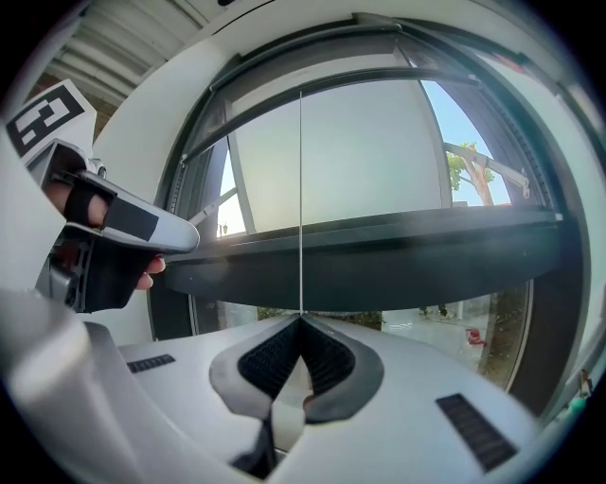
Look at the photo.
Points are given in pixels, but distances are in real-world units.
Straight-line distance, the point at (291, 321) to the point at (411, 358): 78 mm.
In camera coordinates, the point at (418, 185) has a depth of 386 mm.
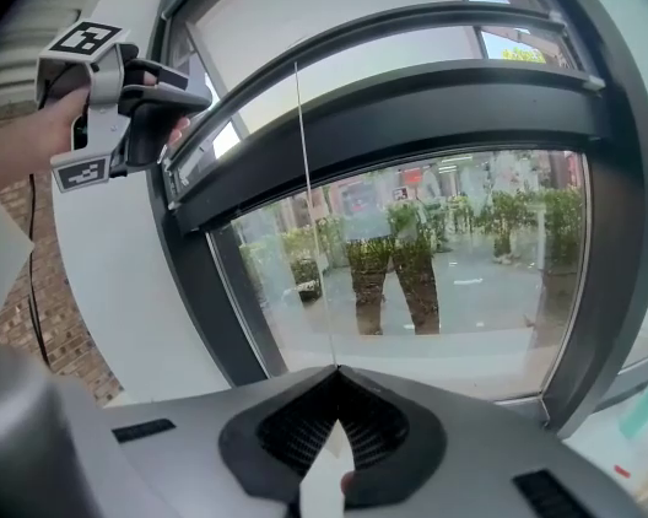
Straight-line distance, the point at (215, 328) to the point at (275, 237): 313 mm.
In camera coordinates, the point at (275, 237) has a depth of 454 mm.
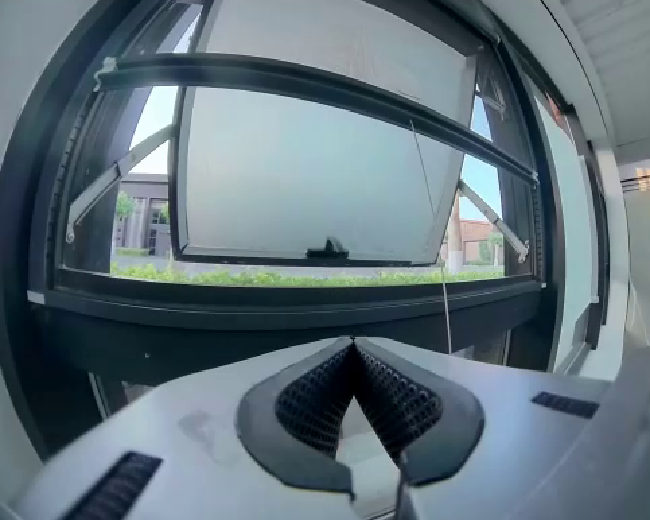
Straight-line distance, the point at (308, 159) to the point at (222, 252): 316 mm.
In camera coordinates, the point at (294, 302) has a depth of 187 mm.
